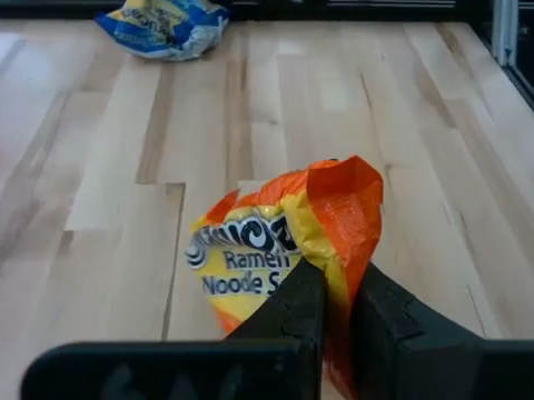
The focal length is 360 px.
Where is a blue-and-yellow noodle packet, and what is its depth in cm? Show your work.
Location: (166, 29)
Endpoints: (105, 30), (223, 30)
Size in the image = 223 − 105 = 118 px
Actual size ≈ 12.7 cm
Depth = focal length × actual size ÷ size in the image = 360 × 12.7 ÷ 118 = 38.7 cm
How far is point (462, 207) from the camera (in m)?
0.308
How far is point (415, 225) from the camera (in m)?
0.295
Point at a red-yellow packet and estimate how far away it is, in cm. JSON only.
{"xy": [309, 217], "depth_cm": 9.7}
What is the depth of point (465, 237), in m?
0.290
